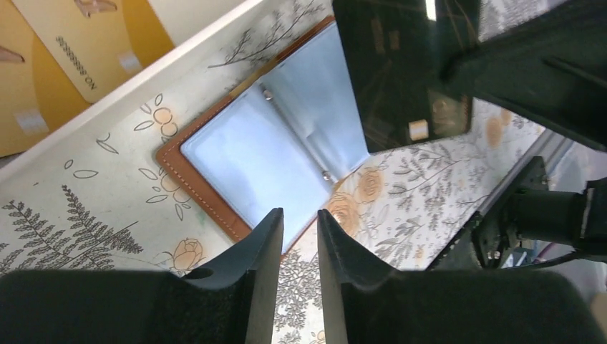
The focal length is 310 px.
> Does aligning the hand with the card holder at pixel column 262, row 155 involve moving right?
No
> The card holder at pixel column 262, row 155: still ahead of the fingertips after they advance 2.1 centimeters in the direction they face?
Yes
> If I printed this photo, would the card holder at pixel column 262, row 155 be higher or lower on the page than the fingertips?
Higher
